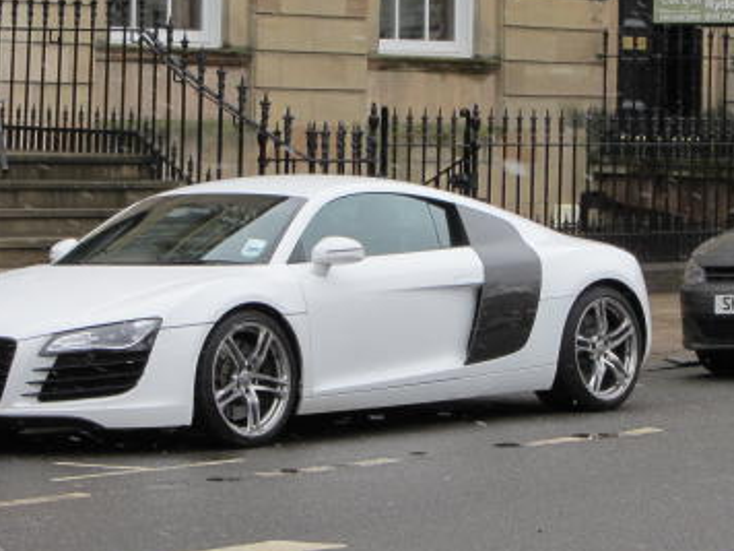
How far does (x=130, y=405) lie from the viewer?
11.2 metres

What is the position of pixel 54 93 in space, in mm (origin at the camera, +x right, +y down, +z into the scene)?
(-2641, -1534, 20424)

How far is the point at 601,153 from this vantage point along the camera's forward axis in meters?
23.4

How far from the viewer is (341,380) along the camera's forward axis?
39.7ft

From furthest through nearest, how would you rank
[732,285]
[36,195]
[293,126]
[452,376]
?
[293,126] > [36,195] > [732,285] > [452,376]

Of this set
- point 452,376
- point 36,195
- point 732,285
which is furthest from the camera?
point 36,195

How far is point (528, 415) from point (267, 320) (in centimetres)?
227

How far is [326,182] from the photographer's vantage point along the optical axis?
12.8 meters

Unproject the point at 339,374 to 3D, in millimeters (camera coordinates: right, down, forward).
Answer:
(-139, 493, 12092)

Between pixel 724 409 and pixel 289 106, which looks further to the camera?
pixel 289 106

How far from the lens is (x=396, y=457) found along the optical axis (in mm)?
11544

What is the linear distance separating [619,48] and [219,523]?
16.7 meters

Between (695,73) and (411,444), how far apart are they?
14962 millimetres

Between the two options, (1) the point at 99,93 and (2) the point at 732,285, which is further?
(1) the point at 99,93

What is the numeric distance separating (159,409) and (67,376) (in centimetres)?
46

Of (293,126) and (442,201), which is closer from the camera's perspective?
(442,201)

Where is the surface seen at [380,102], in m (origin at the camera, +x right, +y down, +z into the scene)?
(0.13, -1.66, 23.27)

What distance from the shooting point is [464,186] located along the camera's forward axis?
63.5ft

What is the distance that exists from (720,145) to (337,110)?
3.58 meters

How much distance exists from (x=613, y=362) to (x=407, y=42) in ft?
34.9

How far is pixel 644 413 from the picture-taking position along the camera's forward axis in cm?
1355

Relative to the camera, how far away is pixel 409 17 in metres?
23.9

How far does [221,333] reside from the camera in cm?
1142
